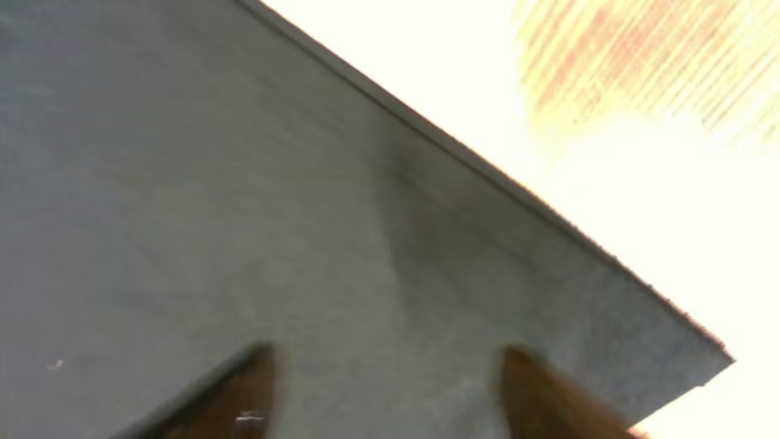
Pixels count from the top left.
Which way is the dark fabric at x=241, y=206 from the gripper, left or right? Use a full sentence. Aligning the TCP with the dark fabric at x=241, y=206 requires a shift to the left.
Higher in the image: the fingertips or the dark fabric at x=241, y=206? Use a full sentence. In the image, the dark fabric at x=241, y=206 appears higher than the fingertips.
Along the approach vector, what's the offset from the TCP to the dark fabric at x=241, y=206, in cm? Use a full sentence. Counting only the direction the gripper points, the dark fabric at x=241, y=206 is ahead of the jaw tips by 8.3 cm.
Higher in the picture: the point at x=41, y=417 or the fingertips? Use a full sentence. In the picture, the fingertips appear higher than the point at x=41, y=417.
